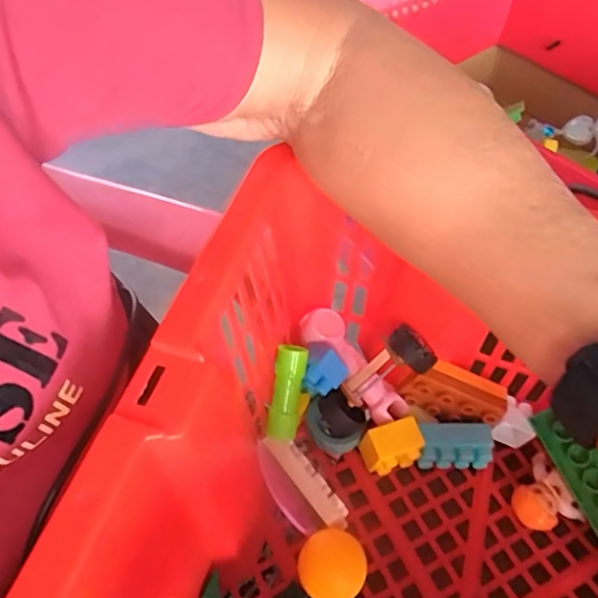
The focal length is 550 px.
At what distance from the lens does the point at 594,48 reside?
2.201ft

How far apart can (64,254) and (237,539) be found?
0.603 ft

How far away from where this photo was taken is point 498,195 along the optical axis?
0.21 meters

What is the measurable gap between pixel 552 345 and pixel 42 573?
0.20 m

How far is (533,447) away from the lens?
0.37m

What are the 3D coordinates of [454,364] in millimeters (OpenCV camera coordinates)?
(101, 42, 360)

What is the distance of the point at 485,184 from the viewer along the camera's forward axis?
8.54 inches

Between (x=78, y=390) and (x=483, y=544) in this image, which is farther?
(x=483, y=544)

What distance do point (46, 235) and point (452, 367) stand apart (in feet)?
0.82

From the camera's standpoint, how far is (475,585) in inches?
12.63

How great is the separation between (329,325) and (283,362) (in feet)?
0.16

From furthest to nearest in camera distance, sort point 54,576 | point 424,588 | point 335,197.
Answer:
point 424,588 > point 335,197 > point 54,576

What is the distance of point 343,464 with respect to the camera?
359 millimetres

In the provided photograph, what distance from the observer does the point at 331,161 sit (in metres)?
0.25

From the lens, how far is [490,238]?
216 millimetres

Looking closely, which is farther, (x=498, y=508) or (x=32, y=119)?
(x=498, y=508)

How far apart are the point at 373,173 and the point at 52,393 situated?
16.5 centimetres

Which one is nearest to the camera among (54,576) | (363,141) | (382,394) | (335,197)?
(54,576)

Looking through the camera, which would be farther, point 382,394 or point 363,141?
point 382,394

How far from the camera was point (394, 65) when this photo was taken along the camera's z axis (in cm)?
23.4

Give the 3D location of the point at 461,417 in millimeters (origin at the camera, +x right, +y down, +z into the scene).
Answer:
(106, 77, 359)

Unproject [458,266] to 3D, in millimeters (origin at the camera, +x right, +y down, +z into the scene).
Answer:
(66, -14, 230)

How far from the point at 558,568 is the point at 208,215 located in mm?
334
